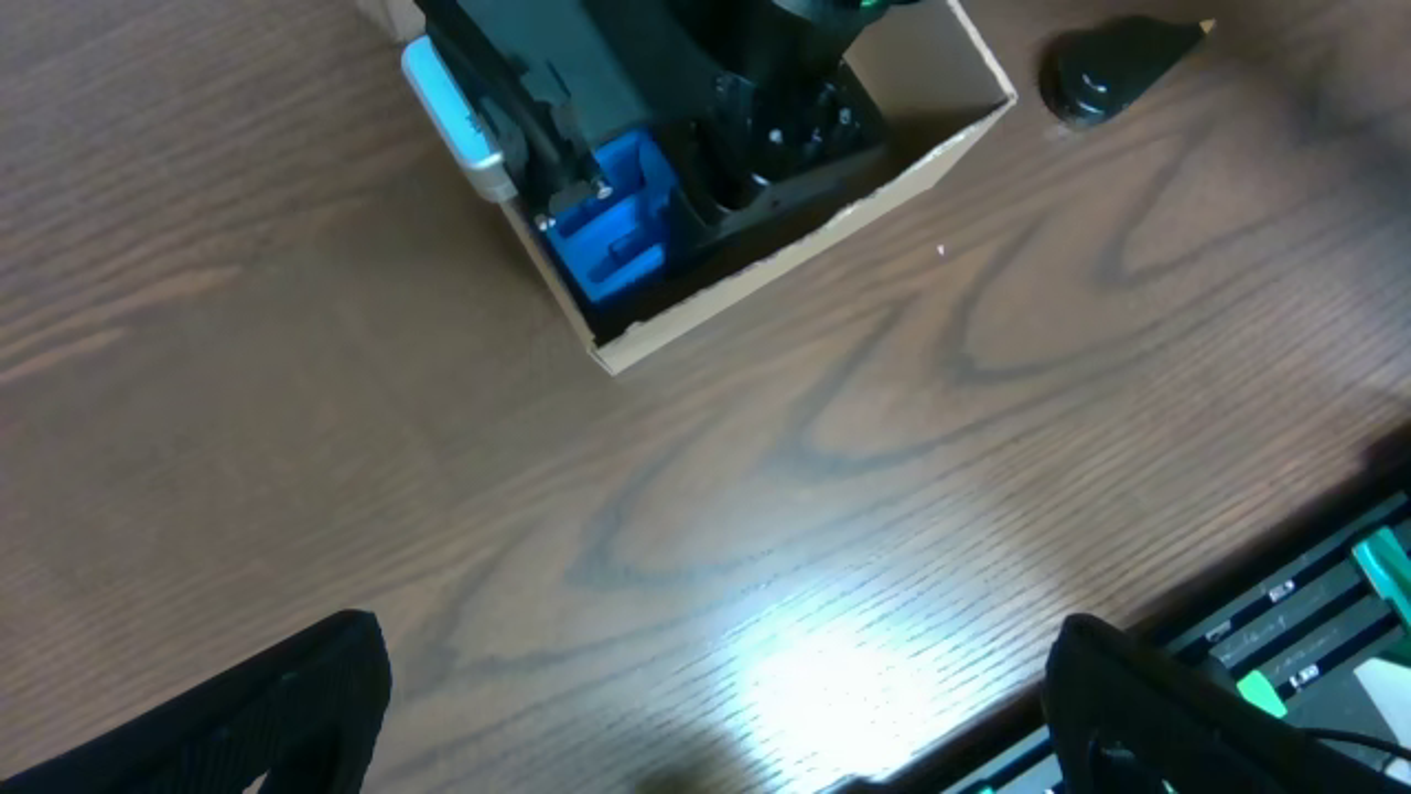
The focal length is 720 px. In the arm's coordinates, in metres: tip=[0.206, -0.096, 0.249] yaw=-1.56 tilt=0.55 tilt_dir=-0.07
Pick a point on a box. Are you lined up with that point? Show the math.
Box: at (929, 69)
Going straight down, the gripper lands at: (680, 516)
Gap right in the image: about 0.104 m
Gap up in the image: about 0.196 m
Image right, in the arm's axes = (cos(yaw), sin(yaw)) = (cos(-1.56), sin(-1.56)) = (0.011, -1.000)
Image up, in the arm's axes = (-sin(yaw), cos(yaw)) = (1.000, 0.011)
Move = gap right * image right + gap up * image up = 0.104 * (0.011, -1.000) + 0.196 * (1.000, 0.011) = (0.197, -0.102) m
Target = tip + move = (0.206, -0.096) + (0.197, -0.102) = (0.403, -0.198) m
Length of the move = sqrt(0.197^2 + (-0.102)^2) = 0.222 m
Lined up (within 0.02 m)? 0.222 >= 0.02, so no
